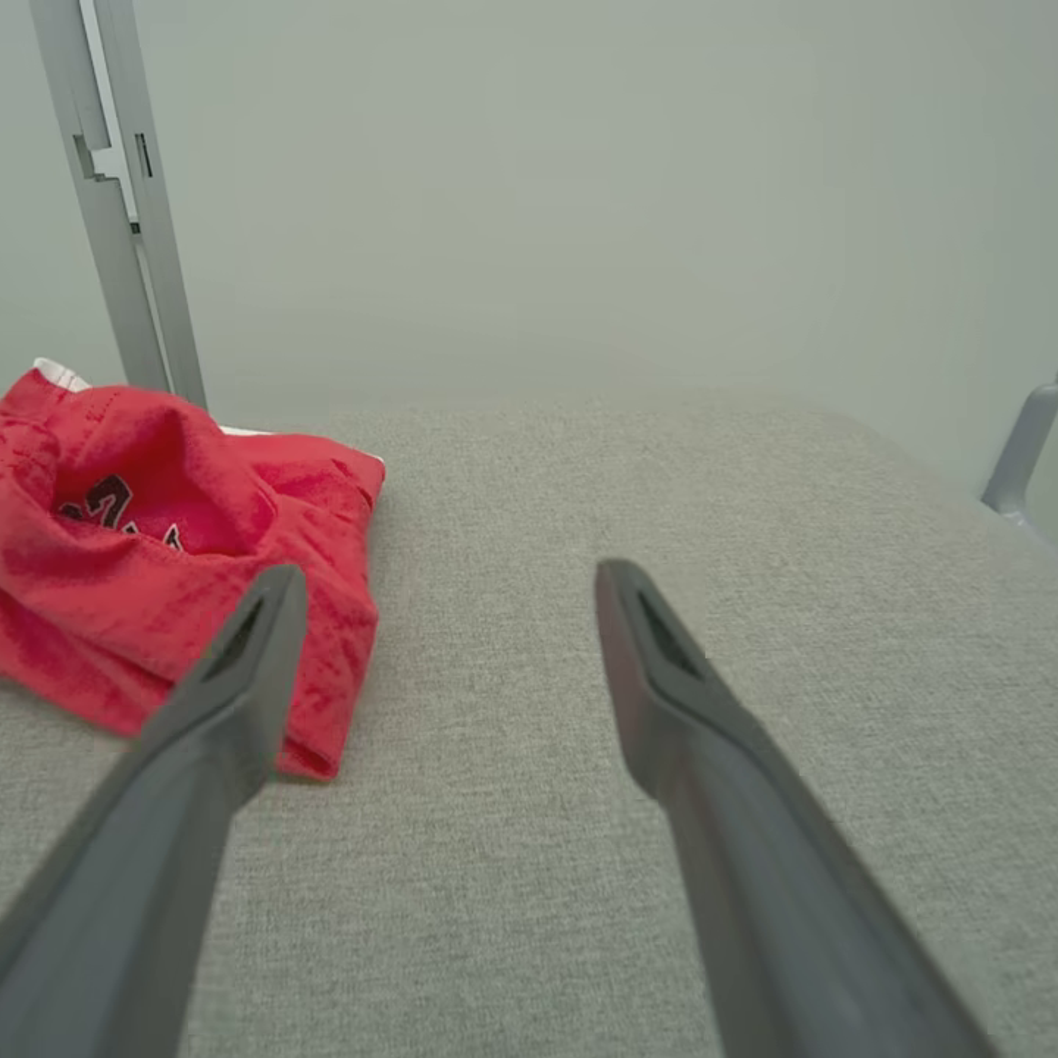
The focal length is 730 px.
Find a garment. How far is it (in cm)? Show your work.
Position in the image: (112, 512)
Edges: (98, 724), (188, 404)
Apparent size = √((188 − 98)² + (724 − 404)²) = 332 px
Real size ≈ 10.3 cm
Depth = focal length × real size / apparent size = 730 × 10.3 / 332 = 22.6 cm
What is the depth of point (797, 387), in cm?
78.6
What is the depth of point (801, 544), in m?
0.321
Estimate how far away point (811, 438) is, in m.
0.422
